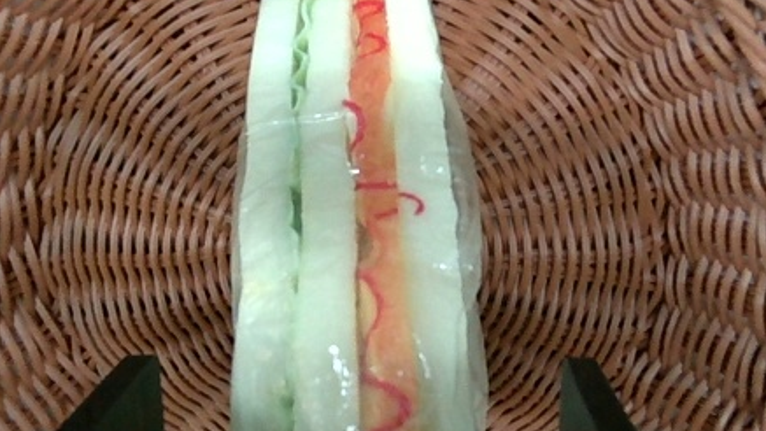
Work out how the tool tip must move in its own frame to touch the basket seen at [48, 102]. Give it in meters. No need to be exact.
Move the gripper 0.11 m to the left, 0.06 m up and 0.08 m forward.
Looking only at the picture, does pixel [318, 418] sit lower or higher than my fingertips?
Pixel [318, 418] is lower in the picture.
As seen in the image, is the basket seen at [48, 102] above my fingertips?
Yes.
